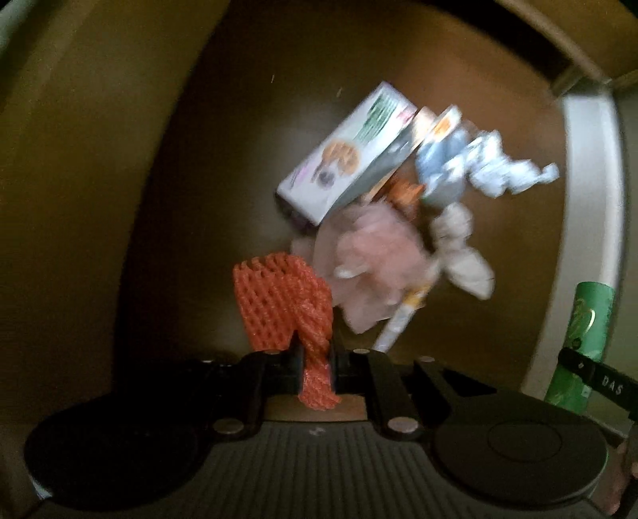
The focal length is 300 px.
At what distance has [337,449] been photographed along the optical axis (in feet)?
0.177

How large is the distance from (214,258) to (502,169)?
0.368 m

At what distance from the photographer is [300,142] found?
32.2 cm

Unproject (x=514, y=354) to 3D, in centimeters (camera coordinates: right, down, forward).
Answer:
(29.8, 13.6, 36.7)

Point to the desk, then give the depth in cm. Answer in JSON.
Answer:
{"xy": [223, 168], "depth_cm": 31.4}

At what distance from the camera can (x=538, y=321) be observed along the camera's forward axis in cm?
37.0

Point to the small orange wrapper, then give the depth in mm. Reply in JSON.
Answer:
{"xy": [405, 192], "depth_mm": 314}

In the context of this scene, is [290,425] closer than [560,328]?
Yes

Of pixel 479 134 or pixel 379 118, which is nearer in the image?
pixel 379 118

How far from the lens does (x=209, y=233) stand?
0.315 metres

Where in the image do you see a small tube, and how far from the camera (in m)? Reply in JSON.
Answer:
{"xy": [403, 319], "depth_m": 0.334}

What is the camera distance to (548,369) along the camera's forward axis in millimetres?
343

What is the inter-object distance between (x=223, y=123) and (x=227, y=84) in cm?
5.7

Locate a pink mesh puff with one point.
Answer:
(371, 264)

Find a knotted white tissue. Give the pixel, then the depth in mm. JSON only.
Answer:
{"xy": [459, 252], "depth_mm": 320}

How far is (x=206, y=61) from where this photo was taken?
0.303m

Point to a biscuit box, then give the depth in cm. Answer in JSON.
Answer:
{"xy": [343, 160], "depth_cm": 27.9}

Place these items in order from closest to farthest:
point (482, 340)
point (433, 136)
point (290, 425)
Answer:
point (290, 425) < point (433, 136) < point (482, 340)

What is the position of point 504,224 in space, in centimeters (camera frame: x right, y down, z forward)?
(26.0, -5.5, 35.5)

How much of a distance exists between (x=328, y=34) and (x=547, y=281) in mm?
488

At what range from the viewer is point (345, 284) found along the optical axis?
0.286 meters

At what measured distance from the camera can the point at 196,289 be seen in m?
0.316
